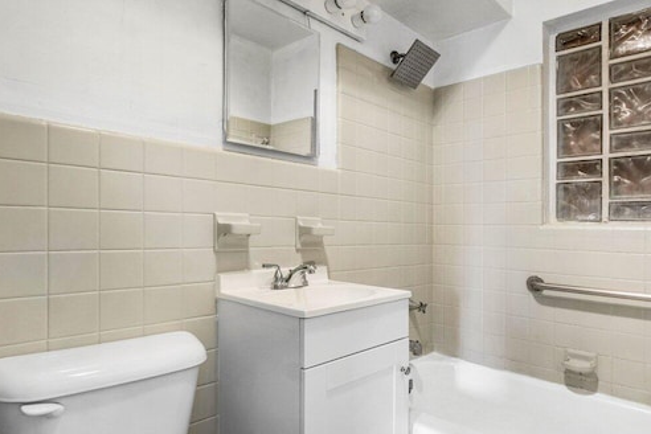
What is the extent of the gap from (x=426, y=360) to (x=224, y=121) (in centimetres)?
165

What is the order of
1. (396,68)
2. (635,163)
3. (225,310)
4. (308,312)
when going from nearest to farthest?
(308,312) < (225,310) < (635,163) < (396,68)

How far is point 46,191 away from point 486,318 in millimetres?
2030

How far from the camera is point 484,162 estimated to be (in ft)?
7.36

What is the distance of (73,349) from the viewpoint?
1160mm

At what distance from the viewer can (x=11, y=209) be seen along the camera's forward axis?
44.3 inches

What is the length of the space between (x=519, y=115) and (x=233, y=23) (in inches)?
57.5

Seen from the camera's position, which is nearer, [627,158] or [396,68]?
[627,158]

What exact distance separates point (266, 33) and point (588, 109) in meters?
1.56

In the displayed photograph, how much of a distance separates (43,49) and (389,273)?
1.65m

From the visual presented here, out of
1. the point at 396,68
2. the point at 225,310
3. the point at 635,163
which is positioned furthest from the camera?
the point at 396,68

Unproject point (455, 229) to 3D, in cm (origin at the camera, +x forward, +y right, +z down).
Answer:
(235, 77, 8)

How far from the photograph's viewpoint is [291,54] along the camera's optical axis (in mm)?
1775

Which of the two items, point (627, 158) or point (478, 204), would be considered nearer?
point (627, 158)

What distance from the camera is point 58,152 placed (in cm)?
120

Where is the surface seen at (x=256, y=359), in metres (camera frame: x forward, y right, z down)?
(1.31, -0.22, 0.46)

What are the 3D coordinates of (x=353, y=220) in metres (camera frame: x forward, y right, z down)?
(2.00, 0.14, 0.02)

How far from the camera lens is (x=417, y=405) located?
2.00m

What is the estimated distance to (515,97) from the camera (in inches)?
83.7

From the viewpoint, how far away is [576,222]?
6.42 feet

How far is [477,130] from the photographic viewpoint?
7.49 feet

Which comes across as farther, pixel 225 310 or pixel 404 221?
pixel 404 221

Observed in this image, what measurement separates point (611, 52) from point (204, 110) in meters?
1.87
